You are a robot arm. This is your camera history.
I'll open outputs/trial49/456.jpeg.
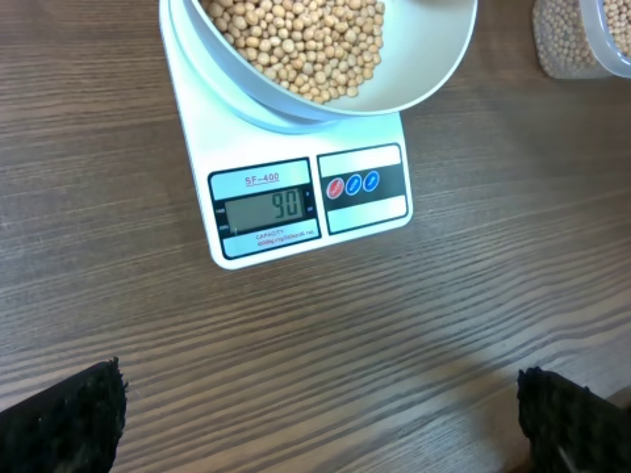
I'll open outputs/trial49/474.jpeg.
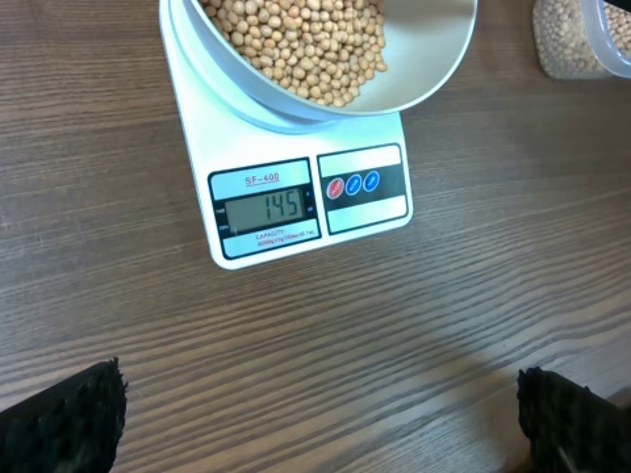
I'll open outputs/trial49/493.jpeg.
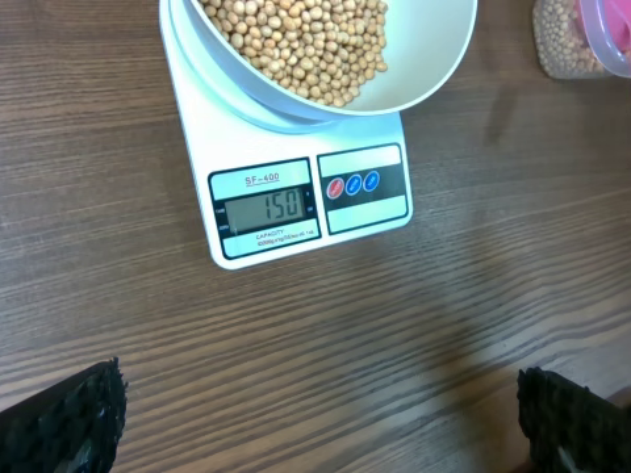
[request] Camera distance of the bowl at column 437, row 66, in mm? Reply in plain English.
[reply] Estimated at 238 mm.
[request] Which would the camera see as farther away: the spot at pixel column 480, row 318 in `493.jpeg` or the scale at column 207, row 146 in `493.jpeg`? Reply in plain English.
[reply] The spot at pixel column 480, row 318 in `493.jpeg` is further.
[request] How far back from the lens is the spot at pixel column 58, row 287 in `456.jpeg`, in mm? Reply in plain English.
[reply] 249 mm or so.
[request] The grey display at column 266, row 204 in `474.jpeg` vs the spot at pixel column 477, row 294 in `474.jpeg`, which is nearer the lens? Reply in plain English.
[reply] The grey display at column 266, row 204 in `474.jpeg` is closer.
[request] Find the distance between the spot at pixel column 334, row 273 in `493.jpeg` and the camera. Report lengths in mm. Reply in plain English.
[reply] Somewhere near 312 mm.
